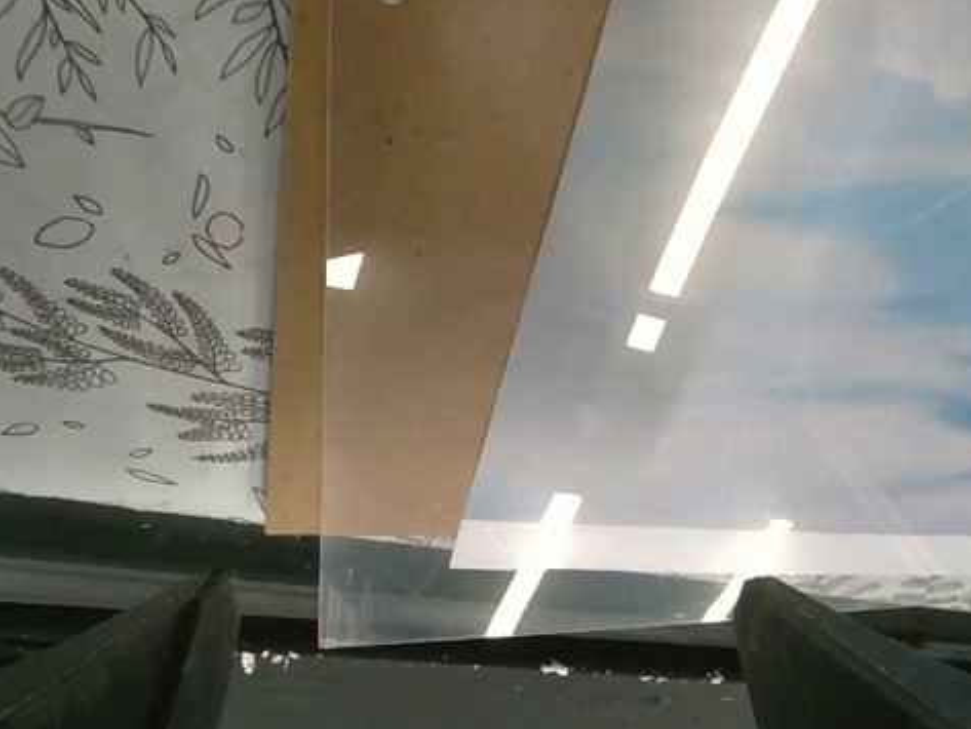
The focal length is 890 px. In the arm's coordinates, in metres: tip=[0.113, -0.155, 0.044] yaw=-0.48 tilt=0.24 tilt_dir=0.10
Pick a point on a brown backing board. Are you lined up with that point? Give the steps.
Brown backing board: at (421, 249)
Spot straight below the gripper: (452, 454)
Gap right in the image ≈ -0.004 m
Gap up in the image ≈ 0.044 m
Image right, in the arm's axes = (cos(yaw), sin(yaw)) = (cos(-0.48), sin(-0.48)) = (0.887, -0.462)
Image up, in the arm's axes = (-sin(yaw), cos(yaw)) = (0.462, 0.887)
Move = gap right × image right + gap up × image up = -0.004 × (0.887, -0.462) + 0.044 × (0.462, 0.887) = (0.017, 0.041) m
Goal = tip + move = (0.113, -0.155) + (0.017, 0.041) = (0.130, -0.114) m
Length of the move = √(0.017² + 0.041²) = 0.044 m
Lined up (within 0.02 m)? 0.044 ≥ 0.02, so no
